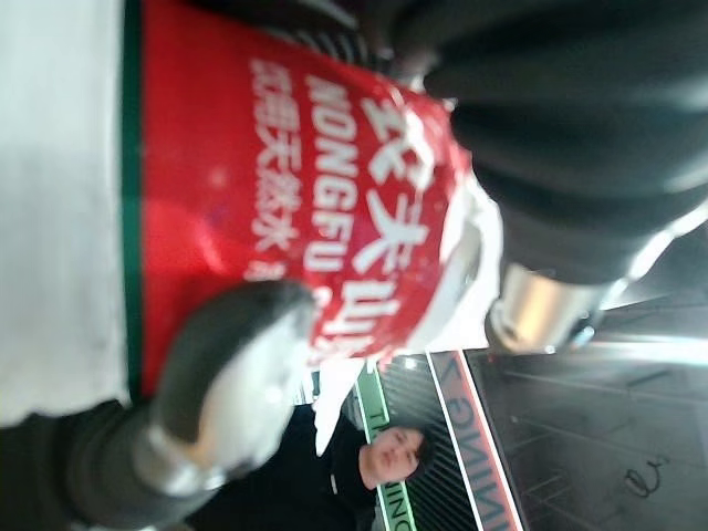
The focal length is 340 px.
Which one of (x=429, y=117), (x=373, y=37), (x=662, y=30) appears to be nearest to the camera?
(x=662, y=30)

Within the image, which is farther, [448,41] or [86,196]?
[86,196]

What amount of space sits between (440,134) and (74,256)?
11.1 cm

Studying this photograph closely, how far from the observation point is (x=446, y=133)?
0.318 ft

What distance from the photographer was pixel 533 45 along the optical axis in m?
0.048

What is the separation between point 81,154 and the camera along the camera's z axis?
0.096m

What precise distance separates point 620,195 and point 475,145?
28mm

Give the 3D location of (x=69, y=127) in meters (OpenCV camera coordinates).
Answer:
(-0.081, -0.044, 0.095)

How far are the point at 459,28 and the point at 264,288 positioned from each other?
2.86 inches

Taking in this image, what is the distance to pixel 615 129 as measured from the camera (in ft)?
0.180

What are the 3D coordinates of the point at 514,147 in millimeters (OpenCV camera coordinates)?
(29, -26, 66)

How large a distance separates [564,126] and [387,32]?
38mm

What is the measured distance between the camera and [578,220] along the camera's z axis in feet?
0.256

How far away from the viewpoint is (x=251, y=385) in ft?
0.366

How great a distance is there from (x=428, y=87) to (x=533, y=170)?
0.026 meters

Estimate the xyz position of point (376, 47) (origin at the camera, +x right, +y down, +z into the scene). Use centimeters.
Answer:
(0.3, -5.0, 7.2)

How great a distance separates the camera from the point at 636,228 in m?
0.070

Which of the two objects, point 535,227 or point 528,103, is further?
point 535,227

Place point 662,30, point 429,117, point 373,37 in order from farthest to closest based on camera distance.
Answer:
point 429,117 → point 373,37 → point 662,30

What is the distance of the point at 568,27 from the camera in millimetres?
44

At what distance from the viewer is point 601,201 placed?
6.6 centimetres

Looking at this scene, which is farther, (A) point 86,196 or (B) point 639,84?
(A) point 86,196
